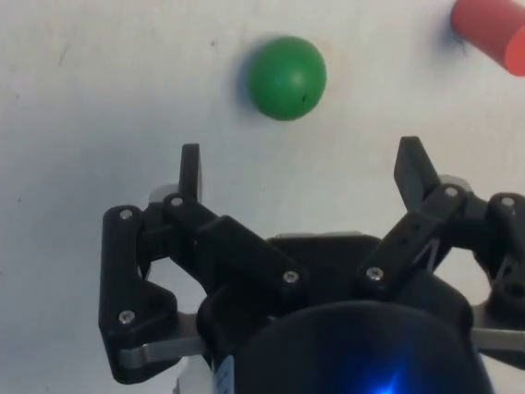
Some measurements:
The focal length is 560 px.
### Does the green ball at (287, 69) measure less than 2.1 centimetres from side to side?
Nope.

